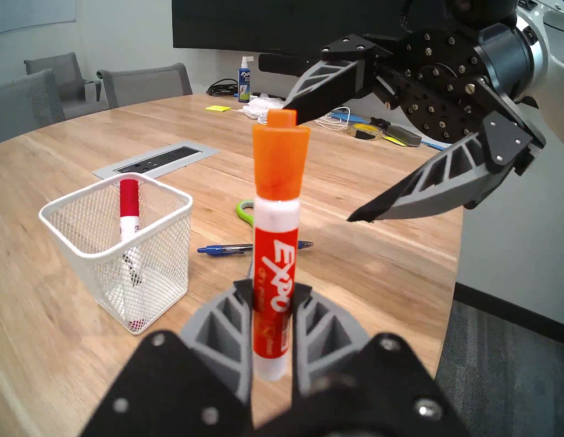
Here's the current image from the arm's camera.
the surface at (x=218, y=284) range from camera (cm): 28.4
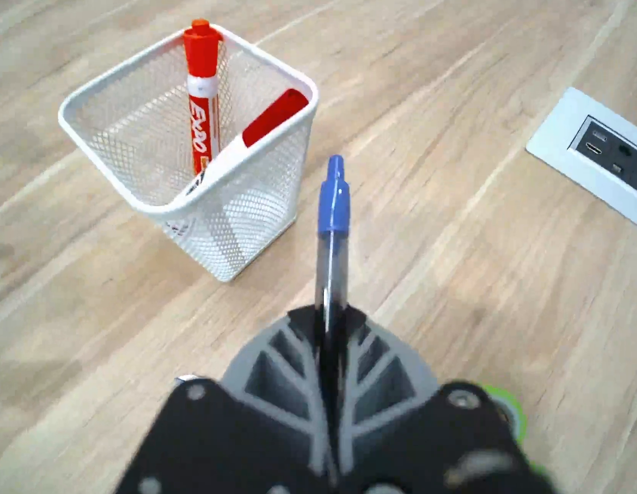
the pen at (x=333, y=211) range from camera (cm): 11.9
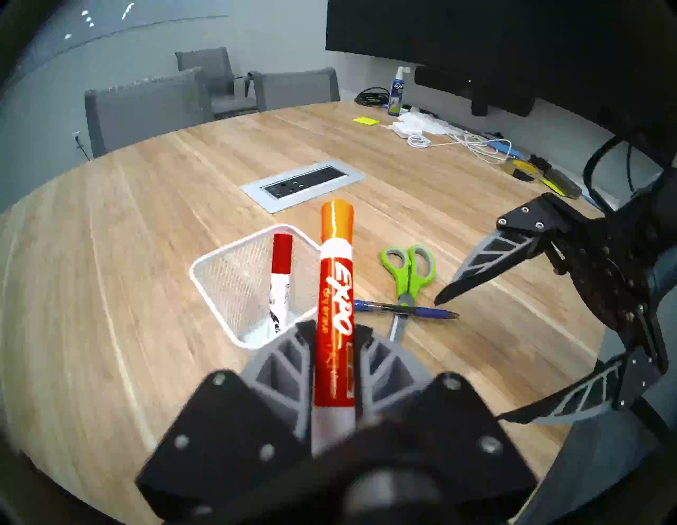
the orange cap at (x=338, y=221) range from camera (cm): 13.1
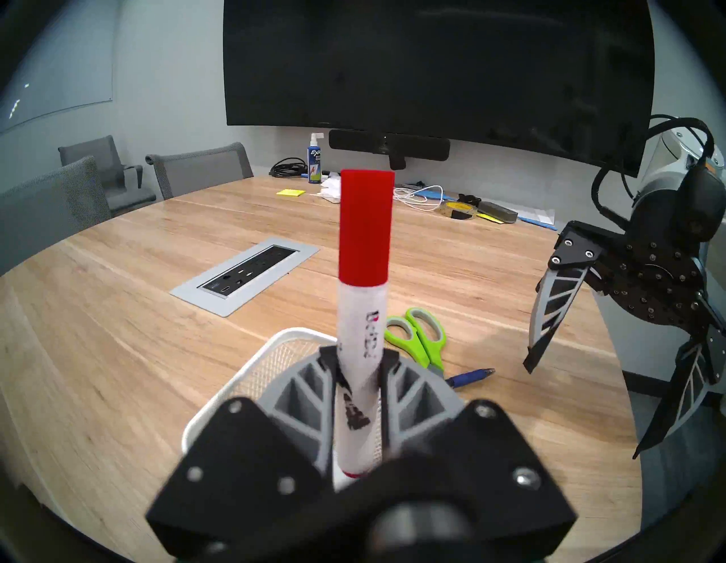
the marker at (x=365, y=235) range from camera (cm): 8.4
